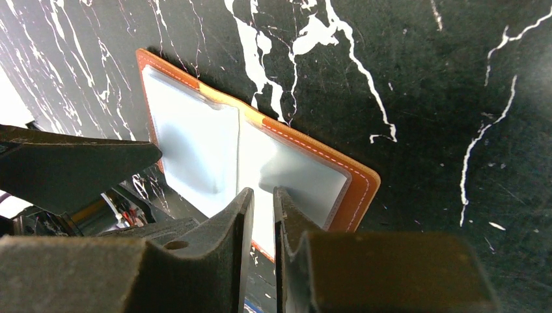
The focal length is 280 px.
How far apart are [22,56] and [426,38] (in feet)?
1.53

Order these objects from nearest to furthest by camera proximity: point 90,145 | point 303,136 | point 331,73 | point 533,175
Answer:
point 533,175 < point 331,73 < point 303,136 < point 90,145

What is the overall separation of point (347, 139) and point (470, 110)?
0.140 feet

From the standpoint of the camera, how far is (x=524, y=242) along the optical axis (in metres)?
0.09

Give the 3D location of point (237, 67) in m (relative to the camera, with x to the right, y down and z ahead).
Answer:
(-0.018, -0.043, 0.131)

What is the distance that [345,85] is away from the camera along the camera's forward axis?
102mm

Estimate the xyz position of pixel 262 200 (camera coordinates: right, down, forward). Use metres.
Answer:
(-0.008, 0.024, 0.163)

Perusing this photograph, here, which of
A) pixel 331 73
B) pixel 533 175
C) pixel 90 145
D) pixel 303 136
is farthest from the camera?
pixel 90 145

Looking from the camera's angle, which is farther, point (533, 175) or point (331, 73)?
point (331, 73)

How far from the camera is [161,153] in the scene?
0.20m

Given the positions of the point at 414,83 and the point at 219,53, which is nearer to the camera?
the point at 414,83

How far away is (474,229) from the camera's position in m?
0.10

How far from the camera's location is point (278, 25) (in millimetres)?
107

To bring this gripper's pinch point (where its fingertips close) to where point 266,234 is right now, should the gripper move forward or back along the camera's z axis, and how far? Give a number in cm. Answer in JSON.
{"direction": "forward", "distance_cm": 2.9}

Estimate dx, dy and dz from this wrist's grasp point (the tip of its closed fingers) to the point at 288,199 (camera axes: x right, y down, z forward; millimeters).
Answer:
(13, -1, -32)

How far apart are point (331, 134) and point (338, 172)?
0.64 inches

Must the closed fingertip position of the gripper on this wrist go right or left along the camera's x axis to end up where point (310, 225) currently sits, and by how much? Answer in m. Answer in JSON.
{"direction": "right", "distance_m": 0.019}

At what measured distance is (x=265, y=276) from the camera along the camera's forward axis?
8.97 inches

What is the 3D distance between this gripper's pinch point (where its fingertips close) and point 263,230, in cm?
3.9

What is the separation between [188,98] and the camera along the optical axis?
154 millimetres

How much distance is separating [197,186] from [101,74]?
13.1cm

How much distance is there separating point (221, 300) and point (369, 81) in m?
0.08

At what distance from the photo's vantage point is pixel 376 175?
0.11 meters

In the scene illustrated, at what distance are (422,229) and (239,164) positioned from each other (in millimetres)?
96

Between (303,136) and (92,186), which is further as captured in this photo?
(92,186)

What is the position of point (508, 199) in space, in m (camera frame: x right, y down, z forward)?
(0.072, 0.012, 0.087)

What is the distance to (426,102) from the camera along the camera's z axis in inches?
3.48
